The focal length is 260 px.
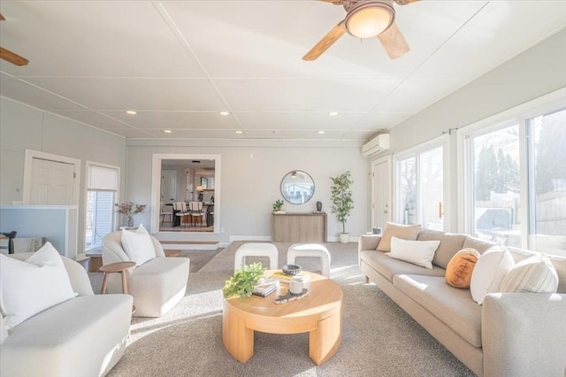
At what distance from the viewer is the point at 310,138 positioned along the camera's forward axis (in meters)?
6.55

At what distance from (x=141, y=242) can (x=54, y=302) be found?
4.09ft

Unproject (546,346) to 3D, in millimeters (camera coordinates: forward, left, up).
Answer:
(1470, -1503, -902)

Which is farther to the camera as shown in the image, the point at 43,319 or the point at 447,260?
the point at 447,260

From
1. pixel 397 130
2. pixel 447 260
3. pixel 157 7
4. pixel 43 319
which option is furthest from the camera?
pixel 397 130

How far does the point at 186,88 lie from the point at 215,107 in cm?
81

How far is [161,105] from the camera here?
4.18 metres

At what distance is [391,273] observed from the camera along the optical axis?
2777mm

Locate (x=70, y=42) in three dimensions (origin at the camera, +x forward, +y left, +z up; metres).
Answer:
(2.44, 2.02, 1.39)

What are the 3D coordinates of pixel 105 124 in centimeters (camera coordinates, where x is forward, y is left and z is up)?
(531, 366, 132)

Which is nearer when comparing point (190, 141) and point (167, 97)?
point (167, 97)

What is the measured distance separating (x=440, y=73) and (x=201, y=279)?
4137mm

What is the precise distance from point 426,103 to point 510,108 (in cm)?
146

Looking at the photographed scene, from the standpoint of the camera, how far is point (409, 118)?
467 centimetres

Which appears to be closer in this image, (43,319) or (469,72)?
(43,319)

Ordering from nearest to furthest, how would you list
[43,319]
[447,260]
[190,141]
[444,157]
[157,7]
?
[43,319] < [157,7] < [447,260] < [444,157] < [190,141]

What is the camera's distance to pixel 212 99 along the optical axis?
388cm

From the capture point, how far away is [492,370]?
1.50m

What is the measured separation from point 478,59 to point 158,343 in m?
4.11

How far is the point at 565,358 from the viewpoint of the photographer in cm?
148

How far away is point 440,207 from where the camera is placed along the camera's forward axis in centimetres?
393

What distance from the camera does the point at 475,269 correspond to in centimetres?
210

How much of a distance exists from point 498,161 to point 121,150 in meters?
7.38
